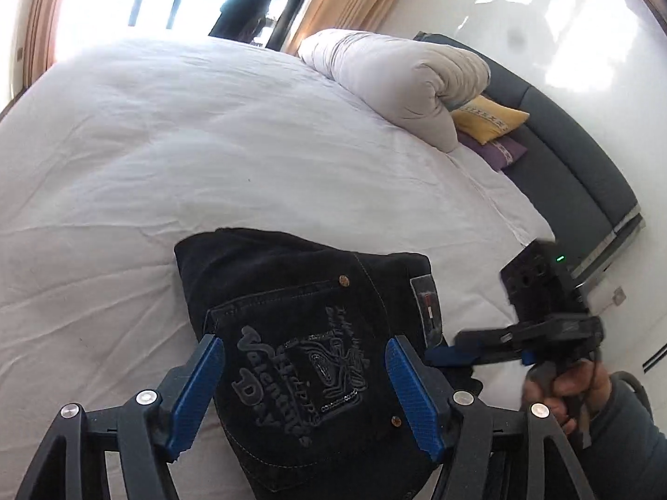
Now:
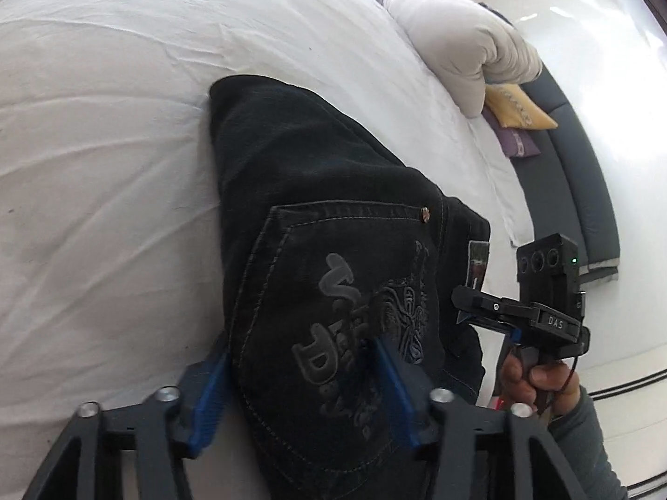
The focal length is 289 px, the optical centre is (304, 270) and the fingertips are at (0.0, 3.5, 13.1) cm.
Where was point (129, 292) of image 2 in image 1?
[147, 374]
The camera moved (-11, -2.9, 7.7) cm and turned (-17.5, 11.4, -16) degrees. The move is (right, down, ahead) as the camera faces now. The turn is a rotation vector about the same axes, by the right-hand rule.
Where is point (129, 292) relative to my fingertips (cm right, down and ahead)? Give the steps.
In image 1: (147, 374)
Lens distortion: too large to triangulate
Depth by eye ≈ 12.2 cm
Right of the camera ≈ -8.5 cm
Down from the camera ≈ 1.1 cm
Offset = (right, down, depth) - fingertips = (-8.5, 1.1, 12.2) - (0.0, 3.5, 13.1) = (-8.5, -2.4, -0.9) cm
Would the fingertips close on that exact spot? no
